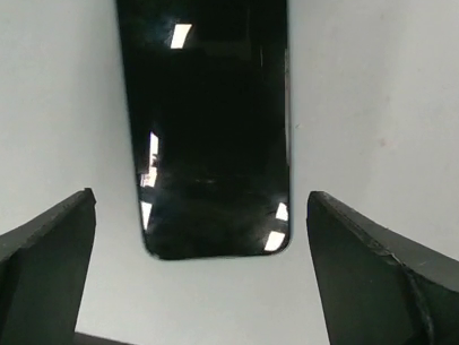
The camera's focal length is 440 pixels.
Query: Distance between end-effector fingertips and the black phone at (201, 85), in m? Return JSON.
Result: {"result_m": 0.059}
